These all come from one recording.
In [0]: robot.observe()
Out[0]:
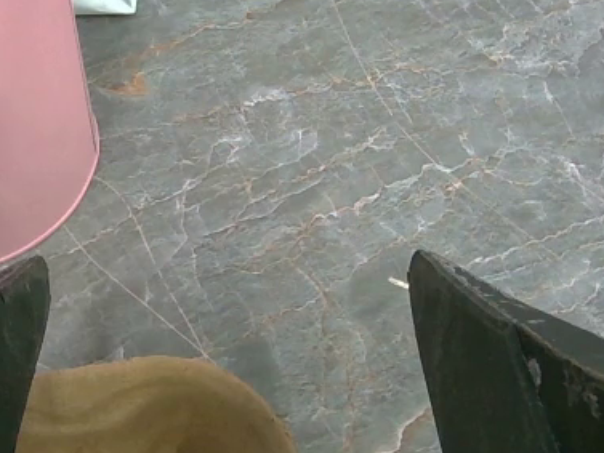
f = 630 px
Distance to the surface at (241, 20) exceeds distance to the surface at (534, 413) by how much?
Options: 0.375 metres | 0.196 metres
0.196 metres
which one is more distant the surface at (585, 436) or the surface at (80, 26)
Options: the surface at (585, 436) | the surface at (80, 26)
the surface at (80, 26)
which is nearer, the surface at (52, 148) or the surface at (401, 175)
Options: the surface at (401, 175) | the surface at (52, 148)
the surface at (52, 148)
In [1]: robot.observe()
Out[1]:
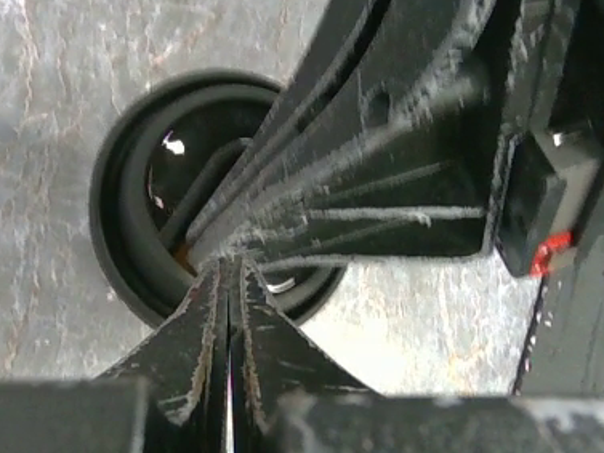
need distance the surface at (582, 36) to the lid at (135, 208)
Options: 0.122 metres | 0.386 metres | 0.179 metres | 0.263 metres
0.122 metres
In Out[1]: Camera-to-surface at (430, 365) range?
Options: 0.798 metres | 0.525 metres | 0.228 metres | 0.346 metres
0.346 metres
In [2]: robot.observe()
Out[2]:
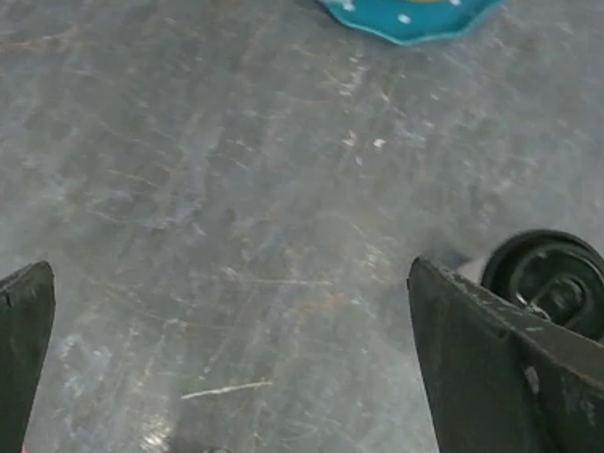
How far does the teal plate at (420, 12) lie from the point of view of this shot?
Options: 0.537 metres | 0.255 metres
0.537 metres
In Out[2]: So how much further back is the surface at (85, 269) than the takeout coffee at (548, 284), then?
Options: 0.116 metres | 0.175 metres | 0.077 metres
0.077 metres
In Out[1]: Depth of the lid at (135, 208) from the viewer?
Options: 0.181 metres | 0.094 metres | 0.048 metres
0.181 metres
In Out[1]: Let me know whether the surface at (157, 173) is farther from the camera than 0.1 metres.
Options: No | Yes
Yes
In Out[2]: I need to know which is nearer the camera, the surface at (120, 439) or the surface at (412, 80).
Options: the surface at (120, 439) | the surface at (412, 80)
the surface at (120, 439)
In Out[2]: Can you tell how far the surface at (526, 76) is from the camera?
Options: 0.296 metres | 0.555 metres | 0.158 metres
0.555 metres
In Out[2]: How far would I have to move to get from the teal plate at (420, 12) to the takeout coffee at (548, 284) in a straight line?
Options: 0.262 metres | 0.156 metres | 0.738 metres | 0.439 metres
0.262 metres
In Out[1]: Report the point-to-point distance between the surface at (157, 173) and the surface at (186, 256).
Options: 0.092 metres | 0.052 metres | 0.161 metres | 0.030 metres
0.030 metres
